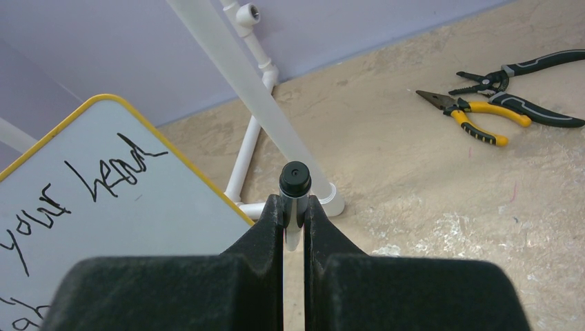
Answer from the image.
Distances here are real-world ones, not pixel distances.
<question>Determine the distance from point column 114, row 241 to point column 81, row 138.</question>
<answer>12.5 cm.</answer>
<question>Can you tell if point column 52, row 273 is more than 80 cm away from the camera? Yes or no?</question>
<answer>No.</answer>
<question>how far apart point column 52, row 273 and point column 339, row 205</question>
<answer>34.9 cm.</answer>
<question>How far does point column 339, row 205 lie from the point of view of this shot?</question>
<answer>40.2 cm.</answer>
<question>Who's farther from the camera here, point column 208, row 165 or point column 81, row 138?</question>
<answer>Point column 208, row 165.</answer>
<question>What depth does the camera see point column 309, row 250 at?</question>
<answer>8.0 cm.</answer>
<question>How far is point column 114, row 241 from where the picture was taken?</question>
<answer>35.0 cm.</answer>
